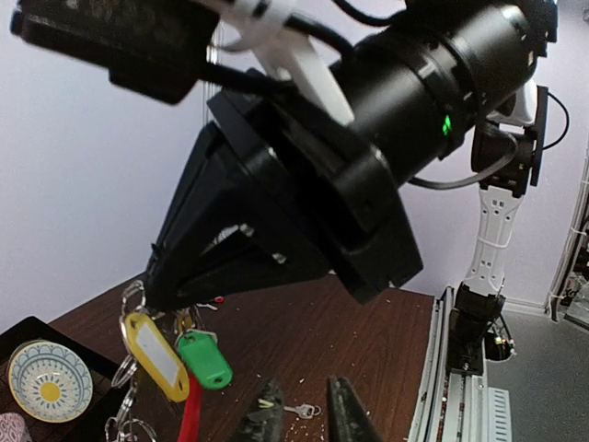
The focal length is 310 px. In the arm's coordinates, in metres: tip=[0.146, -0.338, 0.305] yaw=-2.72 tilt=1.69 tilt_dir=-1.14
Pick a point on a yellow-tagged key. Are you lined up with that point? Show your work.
Yellow-tagged key: at (148, 345)
Where the gripper would land if lowered vertically: (306, 388)
Error right in the picture ≈ -0.061 m
Error up in the picture ≈ 0.012 m
Picture right, in the arm's axes = (cos(yaw), sin(yaw)) = (cos(-2.72), sin(-2.72)) = (-0.912, -0.409)
Picture up, in the arm's axes = (-sin(yaw), cos(yaw)) = (0.409, -0.912)
Move = error right * picture right + error up * picture up = -0.061 * (-0.912, -0.409) + 0.012 * (0.409, -0.912) = (0.061, 0.014) m
Target = tip + move = (0.146, -0.338) + (0.061, 0.014) = (0.207, -0.324) m
Distance to move = sqrt(0.061^2 + 0.014^2) = 0.063 m
Lined up (within 0.02 m)? 0.063 >= 0.02, so no
